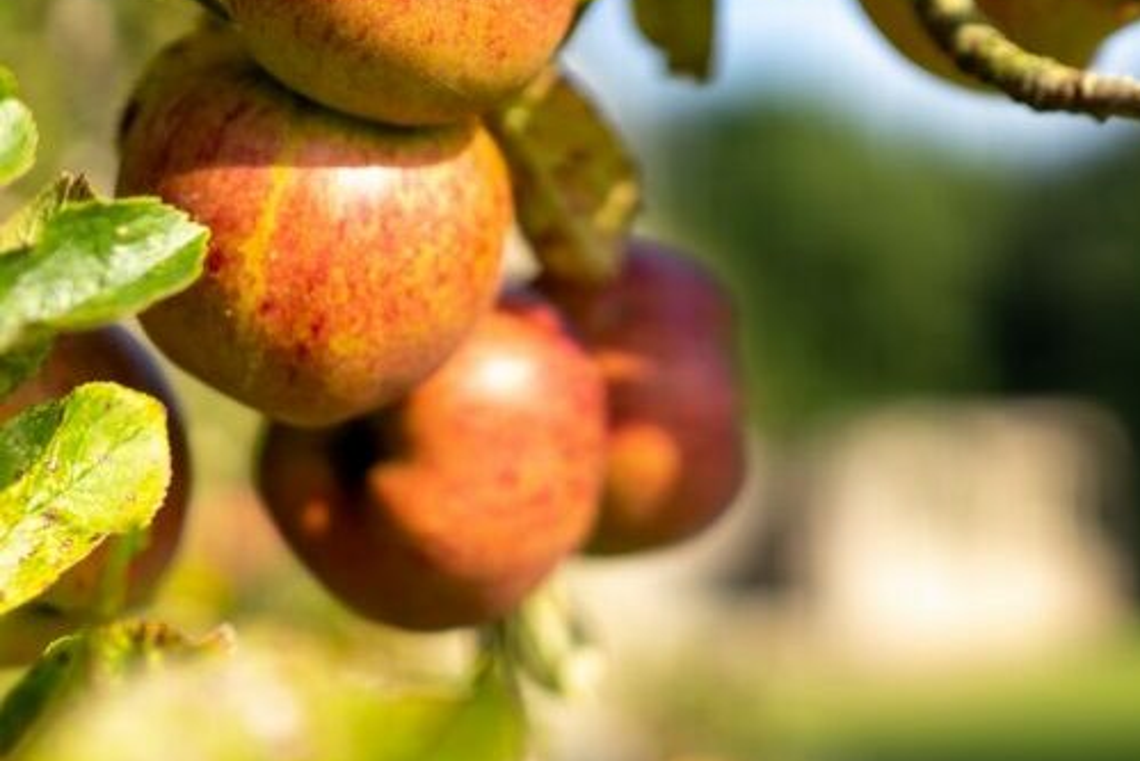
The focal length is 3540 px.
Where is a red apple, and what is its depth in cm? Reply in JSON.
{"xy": [311, 236], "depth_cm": 64.4}
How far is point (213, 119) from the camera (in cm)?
64.6
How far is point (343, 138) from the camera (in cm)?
65.0
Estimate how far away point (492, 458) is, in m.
0.724
